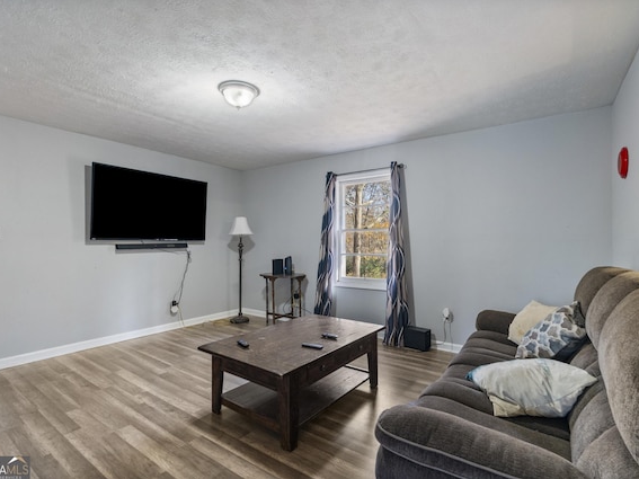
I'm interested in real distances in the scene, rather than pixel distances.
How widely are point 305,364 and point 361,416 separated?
64 centimetres

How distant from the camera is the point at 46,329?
342 centimetres

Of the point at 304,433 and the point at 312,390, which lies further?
the point at 312,390

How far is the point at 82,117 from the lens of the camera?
10.4 feet

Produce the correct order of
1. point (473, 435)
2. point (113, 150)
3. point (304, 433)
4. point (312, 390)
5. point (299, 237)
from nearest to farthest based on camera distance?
point (473, 435) < point (304, 433) < point (312, 390) < point (113, 150) < point (299, 237)

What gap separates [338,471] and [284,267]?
3147 mm

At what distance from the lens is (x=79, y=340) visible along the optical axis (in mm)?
3641

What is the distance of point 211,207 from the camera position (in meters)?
5.07

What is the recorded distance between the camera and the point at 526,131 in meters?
3.21

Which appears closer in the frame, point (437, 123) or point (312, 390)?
point (312, 390)

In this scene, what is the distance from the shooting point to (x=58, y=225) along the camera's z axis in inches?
138

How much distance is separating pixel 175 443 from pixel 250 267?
354 centimetres

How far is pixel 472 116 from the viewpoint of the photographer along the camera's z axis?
10.2 feet

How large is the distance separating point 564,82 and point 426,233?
1812 mm

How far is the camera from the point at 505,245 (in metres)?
3.33

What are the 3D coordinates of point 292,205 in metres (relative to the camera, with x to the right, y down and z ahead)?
(-0.40, -0.50, 4.91)

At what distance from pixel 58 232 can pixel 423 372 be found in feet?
13.0

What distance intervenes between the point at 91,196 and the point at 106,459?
2.83 metres

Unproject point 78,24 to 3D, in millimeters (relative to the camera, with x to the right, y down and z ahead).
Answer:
(-1331, -1188, 1820)

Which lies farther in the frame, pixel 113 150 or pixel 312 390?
pixel 113 150

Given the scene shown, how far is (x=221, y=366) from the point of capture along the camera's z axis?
225cm

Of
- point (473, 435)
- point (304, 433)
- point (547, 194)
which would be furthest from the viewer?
point (547, 194)

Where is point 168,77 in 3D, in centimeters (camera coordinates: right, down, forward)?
(-109, -117, 238)
